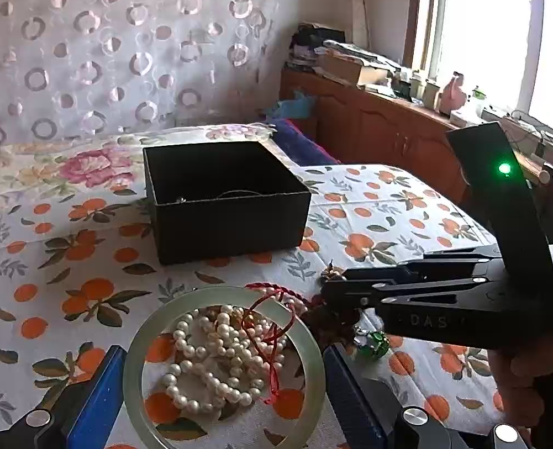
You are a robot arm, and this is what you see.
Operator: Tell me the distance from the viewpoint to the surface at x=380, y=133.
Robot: 165.6 cm
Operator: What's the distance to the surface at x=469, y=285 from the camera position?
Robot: 15.6 cm
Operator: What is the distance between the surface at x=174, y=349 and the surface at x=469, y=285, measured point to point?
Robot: 17.8 cm
